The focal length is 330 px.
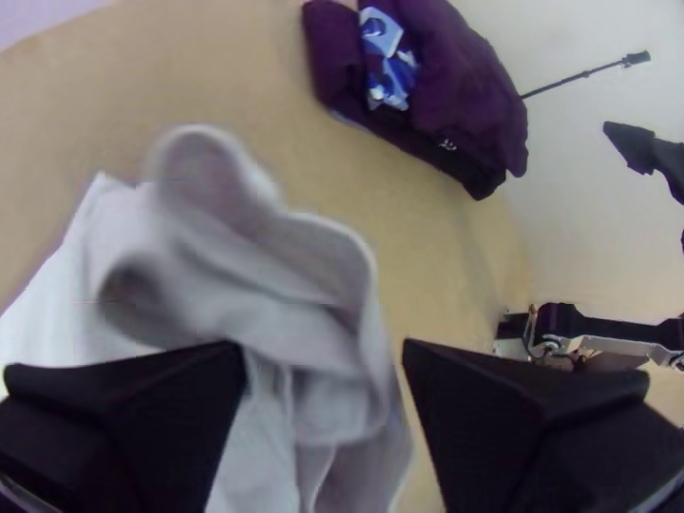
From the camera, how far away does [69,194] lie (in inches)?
6.50

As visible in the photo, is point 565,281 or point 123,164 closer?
point 123,164

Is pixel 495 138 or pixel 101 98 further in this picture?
pixel 495 138

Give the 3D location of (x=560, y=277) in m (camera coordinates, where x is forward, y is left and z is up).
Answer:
(1.126, -0.894, -0.082)

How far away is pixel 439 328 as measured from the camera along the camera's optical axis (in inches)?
15.71

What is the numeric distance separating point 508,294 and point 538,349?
137mm

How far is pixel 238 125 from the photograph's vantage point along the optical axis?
0.26 metres

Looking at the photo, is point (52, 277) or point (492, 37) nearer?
point (52, 277)

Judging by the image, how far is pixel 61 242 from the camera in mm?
152

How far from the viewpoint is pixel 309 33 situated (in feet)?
1.07

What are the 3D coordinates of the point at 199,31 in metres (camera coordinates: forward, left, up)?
(0.248, 0.139, 0.226)

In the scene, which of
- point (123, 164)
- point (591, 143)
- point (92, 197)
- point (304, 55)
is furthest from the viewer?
point (591, 143)

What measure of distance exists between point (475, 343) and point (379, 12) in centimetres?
46.4

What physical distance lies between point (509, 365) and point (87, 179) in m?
0.26

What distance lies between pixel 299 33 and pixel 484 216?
42.3 cm

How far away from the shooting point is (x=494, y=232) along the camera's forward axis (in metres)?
0.57

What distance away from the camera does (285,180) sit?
0.29 m

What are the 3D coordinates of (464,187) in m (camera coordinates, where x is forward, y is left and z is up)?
(0.512, -0.204, 0.115)

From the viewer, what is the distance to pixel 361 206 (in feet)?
1.12

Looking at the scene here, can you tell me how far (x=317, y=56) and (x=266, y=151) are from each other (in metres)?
0.14

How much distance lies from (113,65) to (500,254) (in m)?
0.64

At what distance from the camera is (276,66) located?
0.30 metres

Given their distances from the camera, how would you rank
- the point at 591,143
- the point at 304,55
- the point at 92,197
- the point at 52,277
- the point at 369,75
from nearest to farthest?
the point at 52,277 → the point at 92,197 → the point at 369,75 → the point at 304,55 → the point at 591,143
